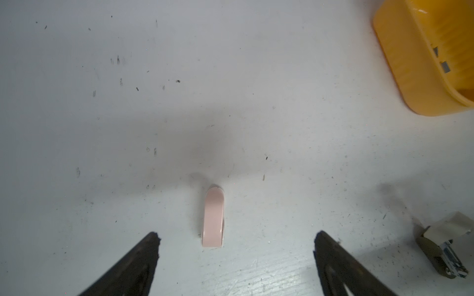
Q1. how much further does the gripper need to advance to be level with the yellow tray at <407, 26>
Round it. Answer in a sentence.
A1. Only counting the approach direction, the yellow tray at <407, 26> is forward of the fingertip plane by 25 cm.

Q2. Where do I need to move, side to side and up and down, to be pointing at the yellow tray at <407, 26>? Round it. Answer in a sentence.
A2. Depth aside, aligning with the yellow tray at <407, 26> needs a move of 28 cm right and 13 cm up.

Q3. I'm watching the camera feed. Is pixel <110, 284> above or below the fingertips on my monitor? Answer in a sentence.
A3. In the image, pixel <110, 284> is below the fingertips.

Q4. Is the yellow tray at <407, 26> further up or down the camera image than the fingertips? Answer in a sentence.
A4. In the camera image, the yellow tray at <407, 26> appears further up.

